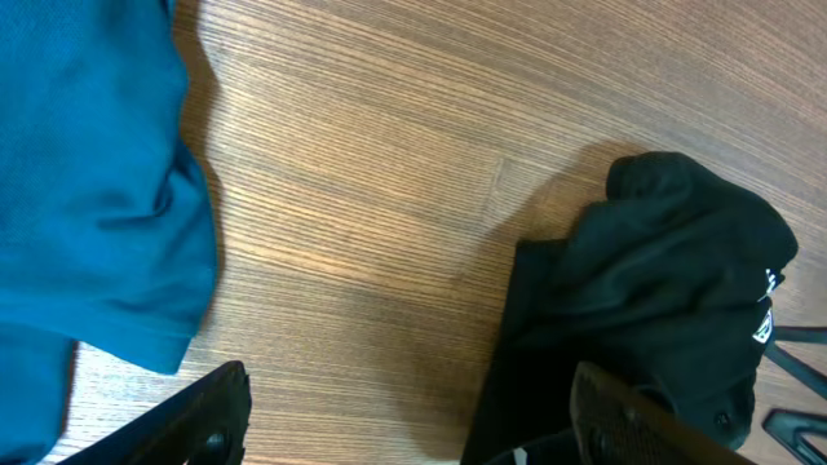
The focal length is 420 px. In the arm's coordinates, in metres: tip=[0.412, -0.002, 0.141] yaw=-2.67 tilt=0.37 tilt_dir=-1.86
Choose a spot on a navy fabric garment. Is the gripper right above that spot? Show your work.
Navy fabric garment: pixel (107, 234)
Where the gripper would land: (344, 241)
Error right in the picture ≈ -0.105 m
Error up in the picture ≈ 0.016 m
Picture right, in the arm's axes = (cos(yaw), sin(yaw)) = (cos(-2.67), sin(-2.67)) = (-0.891, -0.454)
Picture up, in the arm's axes = (-sin(yaw), cos(yaw)) = (0.454, -0.891)
Move = error right * picture right + error up * picture up = -0.105 * (-0.891, -0.454) + 0.016 * (0.454, -0.891) = (0.101, 0.033) m
Target = tip + move = (0.412, -0.002) + (0.101, 0.033) = (0.513, 0.031) m
Length of the move = sqrt(0.101^2 + 0.033^2) = 0.106 m
Lined up (within 0.02 m)? 0.106 >= 0.02, so no
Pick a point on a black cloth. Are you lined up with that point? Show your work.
Black cloth: pixel (638, 297)
Where the gripper would land: (344, 241)
Error right in the picture ≈ 0.161 m
Error up in the picture ≈ -0.029 m
Picture right, in the arm's axes = (cos(yaw), sin(yaw)) = (cos(-2.67), sin(-2.67)) = (-0.891, -0.454)
Picture up, in the arm's axes = (-sin(yaw), cos(yaw)) = (0.454, -0.891)
Move = error right * picture right + error up * picture up = 0.161 * (-0.891, -0.454) + (-0.029) * (0.454, -0.891) = (-0.157, -0.047) m
Target = tip + move = (0.412, -0.002) + (-0.157, -0.047) = (0.255, -0.049) m
Length of the move = sqrt((-0.157)^2 + (-0.047)^2) = 0.164 m
Lined up (within 0.02 m)? 0.164 >= 0.02, so no
